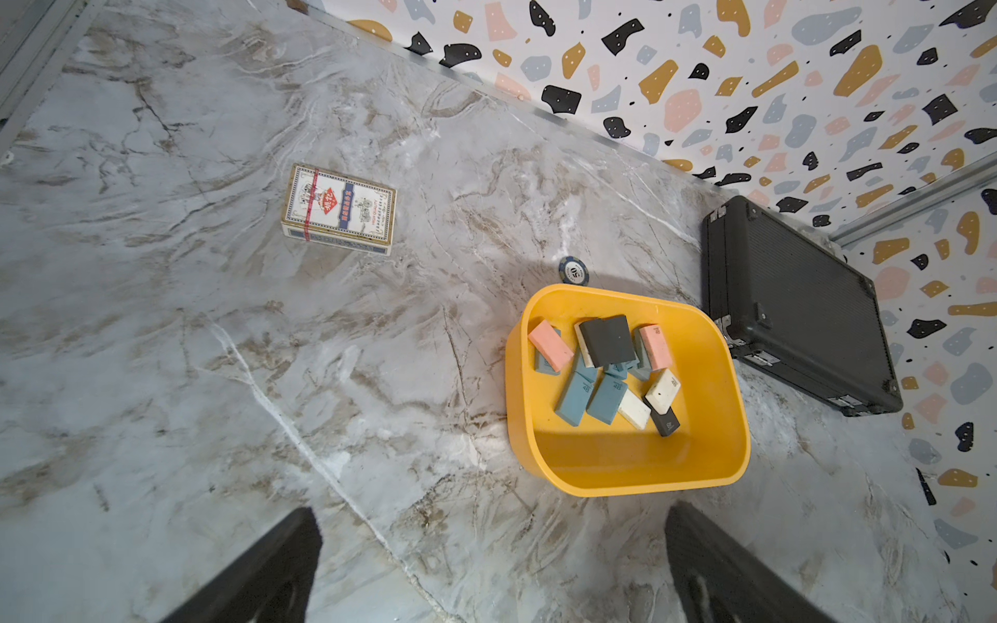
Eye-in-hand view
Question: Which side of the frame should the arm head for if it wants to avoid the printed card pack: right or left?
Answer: right

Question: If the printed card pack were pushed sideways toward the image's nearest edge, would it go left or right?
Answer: left

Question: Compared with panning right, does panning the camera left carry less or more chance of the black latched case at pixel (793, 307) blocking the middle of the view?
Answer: less

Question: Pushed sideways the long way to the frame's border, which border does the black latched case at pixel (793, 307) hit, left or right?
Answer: left

